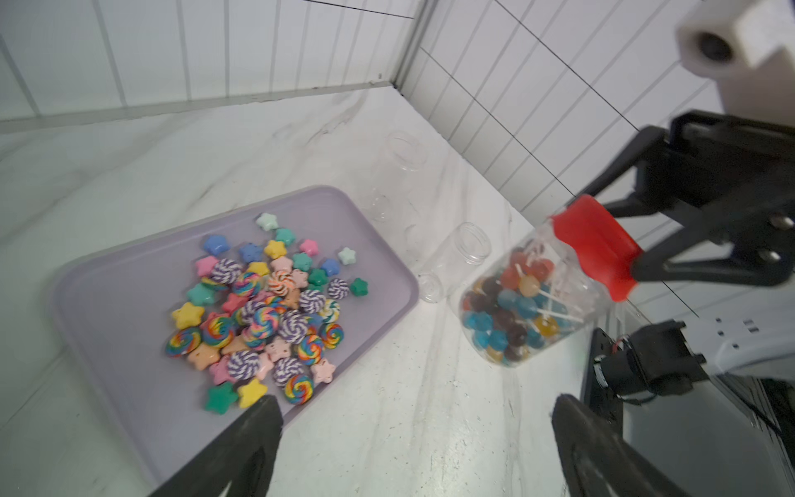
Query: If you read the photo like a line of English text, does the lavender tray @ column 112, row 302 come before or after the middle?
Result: before
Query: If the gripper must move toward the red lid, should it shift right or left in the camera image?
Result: right
